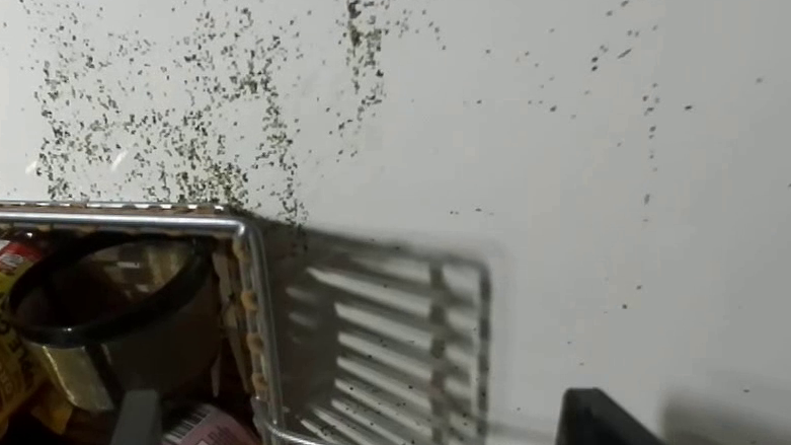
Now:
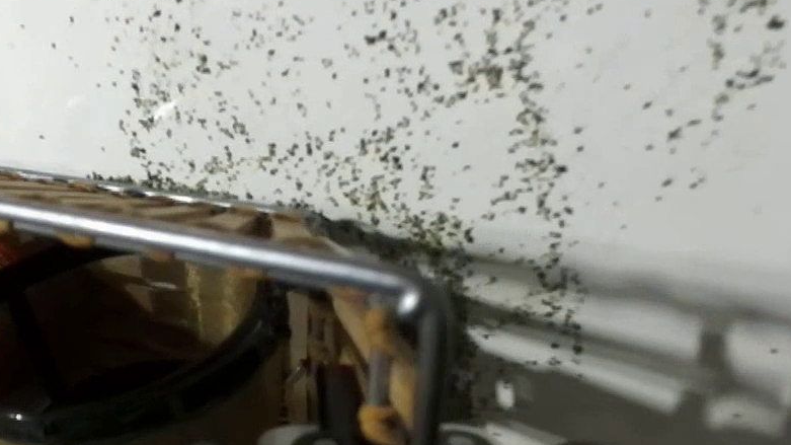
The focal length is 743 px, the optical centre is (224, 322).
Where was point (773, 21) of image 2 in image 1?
[378, 72]
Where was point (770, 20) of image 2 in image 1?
[377, 72]
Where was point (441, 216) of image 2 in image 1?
[229, 165]
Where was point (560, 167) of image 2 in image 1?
[289, 140]
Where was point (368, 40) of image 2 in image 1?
[186, 59]
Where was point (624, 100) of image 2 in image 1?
[316, 106]
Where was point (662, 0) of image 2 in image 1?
[330, 55]
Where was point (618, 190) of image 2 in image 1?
[318, 155]
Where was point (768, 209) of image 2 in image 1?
[386, 169]
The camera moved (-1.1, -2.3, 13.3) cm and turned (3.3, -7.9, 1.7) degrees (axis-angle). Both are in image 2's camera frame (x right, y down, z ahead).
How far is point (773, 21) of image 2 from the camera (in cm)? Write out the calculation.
Match in image 1: (378, 72)
Lens distortion: small
With the camera's turn undone = (378, 72) rotated by (-3.3, 7.9, -1.7) degrees = (478, 104)
Parallax in x = 478 - 773 = -295 px
Pixels from centre = 478 - 224 = 254 px
Depth = (focal length · move right - pixels from centre · move ahead) / parallax = (743 · (-1.1) - 254 · 13.3) / (-295) = (-817.3 - 3378.2) / (-295) = -4195.5 / (-295) = 14.2 cm
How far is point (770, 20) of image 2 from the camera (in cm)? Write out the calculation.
Match in image 1: (377, 72)
Lens distortion: small
With the camera's turn undone = (377, 72) rotated by (-3.3, 7.9, -1.7) degrees = (477, 104)
Parallax in x = 477 - 770 = -293 px
Pixels from centre = 477 - 224 = 253 px
Depth = (focal length · move right - pixels from centre · move ahead) / parallax = (743 · (-1.1) - 253 · 13.3) / (-293) = (-817.3 - 3364.9) / (-293) = -4182.2 / (-293) = 14.3 cm
